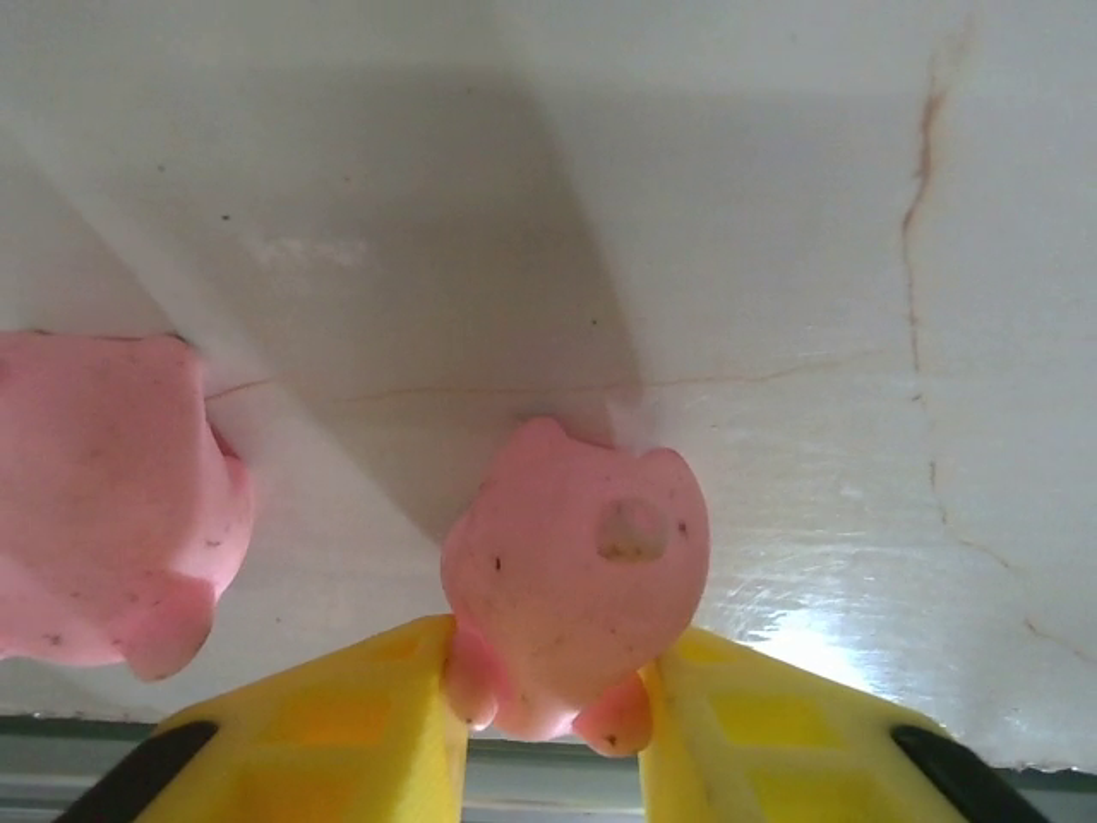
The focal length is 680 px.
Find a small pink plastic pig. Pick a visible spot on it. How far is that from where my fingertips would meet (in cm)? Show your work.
Where the fingertips would meet: pixel (554, 652), depth ≈ 9.4 cm
Small pink plastic pig: pixel (576, 556), depth ≈ 6.8 cm
Ahead = object depth − fingertip depth = 6.8 − 9.4 = -2.6 cm
Right of the fingertips ≈ 0.2 cm
Down from the fingertips ≈ -1.9 cm
Straight-line distance = √(ahead² + right² + down²) = √((-2.6)² + 0.2² + (-1.9)²) = 3.2 cm
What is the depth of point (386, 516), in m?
0.10
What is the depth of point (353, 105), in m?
0.06
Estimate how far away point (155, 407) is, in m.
0.07
